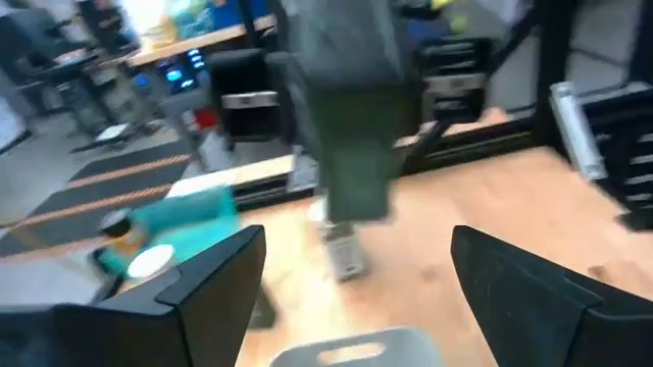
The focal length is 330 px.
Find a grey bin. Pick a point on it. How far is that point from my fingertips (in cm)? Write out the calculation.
Where the fingertips would meet: at (359, 244), depth ≈ 11.0 cm
Grey bin: at (409, 350), depth ≈ 27.6 cm
Ahead = object depth − fingertip depth = 27.6 − 11.0 = 16.6 cm
Right of the fingertips ≈ 5.7 cm
Down from the fingertips ≈ 11.8 cm
Straight-line distance = √(ahead² + right² + down²) = √(16.6² + 5.7² + 11.8²) = 21.1 cm
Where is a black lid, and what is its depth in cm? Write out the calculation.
Pixel: (116, 222)
Opposite edges: (115, 211), (115, 237)
Size in pixels = 237 − 211 = 26 px
True size ≈ 3.8 cm
Depth = focal length × true size / size in pixels = 330 × 3.8 / 26 = 48.2 cm
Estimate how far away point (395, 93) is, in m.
0.10
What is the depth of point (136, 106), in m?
3.99
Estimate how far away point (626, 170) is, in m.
0.56
